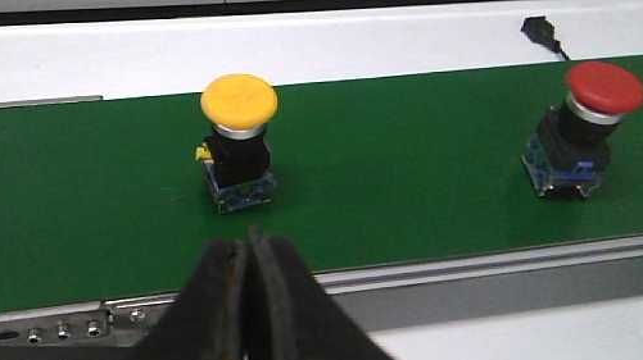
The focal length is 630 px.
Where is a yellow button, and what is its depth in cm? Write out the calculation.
Position in the image: (238, 103)
Edge pixels: (202, 102), (276, 102)
Size in the image = 276 − 202 = 74 px
Actual size ≈ 3.6 cm
Depth = focal length × actual size ÷ size in the image = 630 × 3.6 ÷ 74 = 30.6 cm
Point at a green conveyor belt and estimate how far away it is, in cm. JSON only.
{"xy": [90, 205], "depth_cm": 35.5}
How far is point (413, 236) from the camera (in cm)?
34.8
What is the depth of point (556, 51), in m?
0.58
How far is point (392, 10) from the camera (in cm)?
62.0
